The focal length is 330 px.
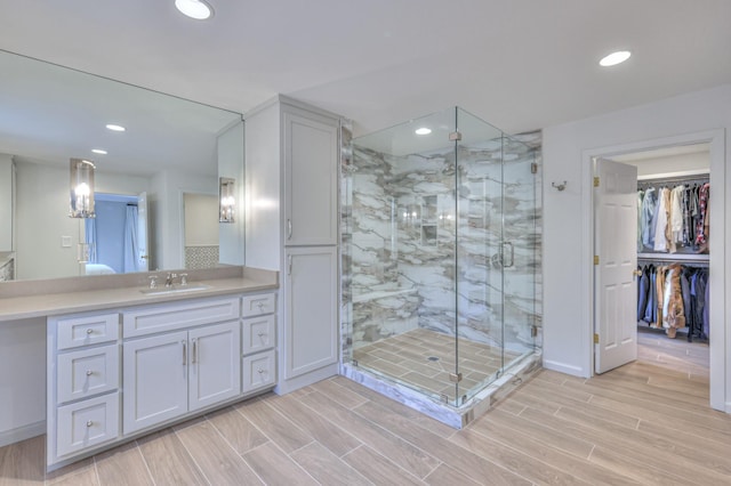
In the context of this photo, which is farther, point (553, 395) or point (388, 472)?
point (553, 395)

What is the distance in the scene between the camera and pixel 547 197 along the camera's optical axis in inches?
129

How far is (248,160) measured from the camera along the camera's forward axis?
9.71 feet

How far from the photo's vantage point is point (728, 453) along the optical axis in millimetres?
1921

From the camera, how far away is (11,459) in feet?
6.18

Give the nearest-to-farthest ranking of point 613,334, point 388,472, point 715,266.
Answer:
point 388,472 < point 715,266 < point 613,334

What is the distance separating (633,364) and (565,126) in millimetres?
2484

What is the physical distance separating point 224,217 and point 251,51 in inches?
58.1

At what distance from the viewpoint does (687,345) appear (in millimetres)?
3840

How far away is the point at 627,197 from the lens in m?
3.29

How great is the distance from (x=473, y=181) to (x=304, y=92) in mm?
2004

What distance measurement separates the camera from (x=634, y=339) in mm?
3377

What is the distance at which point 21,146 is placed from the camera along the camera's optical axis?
212 cm

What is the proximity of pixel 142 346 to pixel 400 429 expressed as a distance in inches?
68.3

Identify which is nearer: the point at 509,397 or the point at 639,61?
the point at 639,61

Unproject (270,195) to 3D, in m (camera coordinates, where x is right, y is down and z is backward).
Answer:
(-0.79, -0.39, -2.72)

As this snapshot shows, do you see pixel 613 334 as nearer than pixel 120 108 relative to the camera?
No

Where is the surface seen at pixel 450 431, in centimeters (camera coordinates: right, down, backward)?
(56, 125, -216)

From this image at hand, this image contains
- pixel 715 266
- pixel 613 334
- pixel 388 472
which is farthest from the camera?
pixel 613 334

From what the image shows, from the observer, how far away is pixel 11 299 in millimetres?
2010

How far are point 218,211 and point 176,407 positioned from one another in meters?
1.58

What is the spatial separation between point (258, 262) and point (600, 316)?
3168 mm

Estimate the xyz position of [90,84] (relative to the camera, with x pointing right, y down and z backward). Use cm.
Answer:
(-191, -110, -227)
